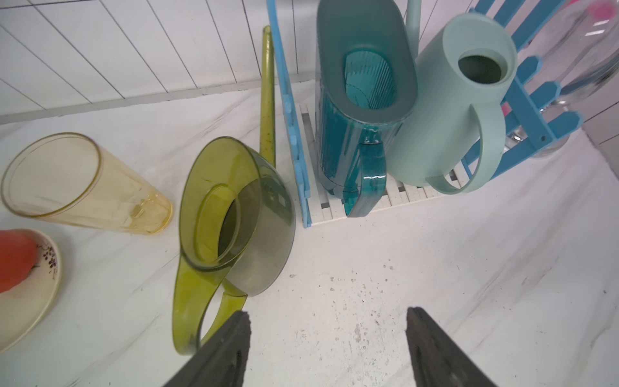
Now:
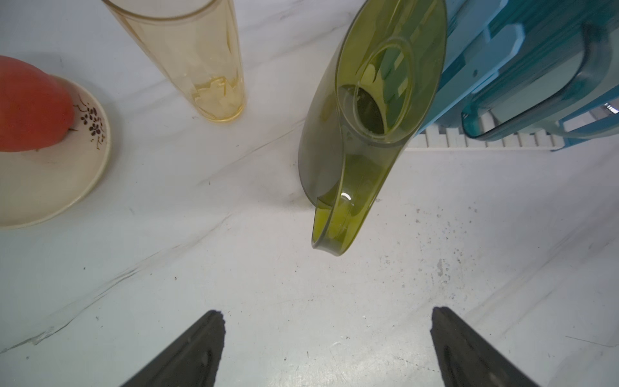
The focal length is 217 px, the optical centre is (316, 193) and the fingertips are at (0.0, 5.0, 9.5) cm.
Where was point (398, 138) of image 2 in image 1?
[227, 260]
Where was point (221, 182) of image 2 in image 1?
[151, 287]
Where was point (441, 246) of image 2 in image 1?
[357, 311]
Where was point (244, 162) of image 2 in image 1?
[172, 264]
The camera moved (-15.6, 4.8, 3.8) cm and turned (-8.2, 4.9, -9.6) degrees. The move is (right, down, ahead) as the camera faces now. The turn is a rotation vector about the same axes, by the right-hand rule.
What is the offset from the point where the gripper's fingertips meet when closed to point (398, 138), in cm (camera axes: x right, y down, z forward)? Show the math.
Match in image 1: (227, 260)
Lens distortion: small
Corrected for the turn = (227, 260) rotated by (8.2, -4.9, 9.6) degrees = (200, 212)
Disparity in x = 200 − 398 = -198 px
Pixels from centre = 200 − 316 = -116 px
Depth = (focal length × move right − pixels from centre × move ahead) / disparity = (217 × (-15.6) − (-116) × 3.8) / (-198) = (-3385.2 − (-440.8)) / (-198) = -2944.4 / (-198) = 14.9 cm
Right of the camera ≈ 5.6 cm
Down from the camera ≈ -3.5 cm
From the fingertips = (right, down, depth) − fingertips = (5.6, -3.5, 14.9) − (0.0, 5.0, 9.5) = (5.6, -8.5, 5.4) cm
Between the fingers? no
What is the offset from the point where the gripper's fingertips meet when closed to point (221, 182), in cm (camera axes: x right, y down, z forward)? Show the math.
Match in image 1: (151, 287)
Lens distortion: small
Corrected for the turn = (151, 287) rotated by (8.2, -4.9, 9.6) degrees = (116, 227)
Disparity in x = 116 − 221 = -105 px
Pixels from centre = 116 − 316 = -200 px
Depth = (focal length × move right − pixels from centre × move ahead) / disparity = (217 × (-15.6) − (-200) × 3.8) / (-105) = (-3385.2 − (-760)) / (-105) = -2625.2 / (-105) = 25.0 cm
Right of the camera = (x − centre x) × depth / focal length = (221 − 316) × 25.0 / 217 = -10.9 cm
Down from the camera = (y − centre y) × depth / focal length = (182 − 193) × 25.0 / 217 = -1.3 cm
From the fingertips = (right, down, depth) − fingertips = (-10.9, -1.3, 25.0) − (0.0, 5.0, 9.5) = (-10.9, -6.3, 15.5) cm
Between the fingers? no
